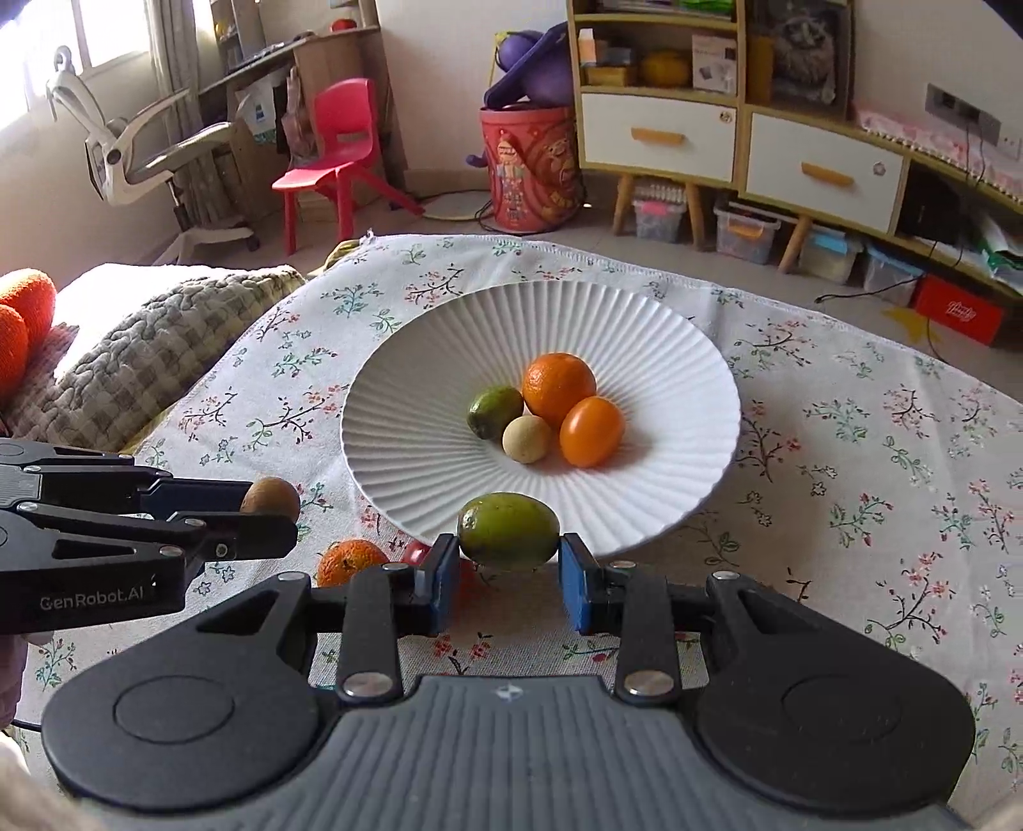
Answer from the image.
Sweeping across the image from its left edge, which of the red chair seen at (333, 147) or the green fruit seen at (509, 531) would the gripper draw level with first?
the red chair
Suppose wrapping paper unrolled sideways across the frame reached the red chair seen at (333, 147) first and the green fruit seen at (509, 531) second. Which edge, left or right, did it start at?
left
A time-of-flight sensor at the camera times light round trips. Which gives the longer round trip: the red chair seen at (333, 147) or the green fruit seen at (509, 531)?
the red chair
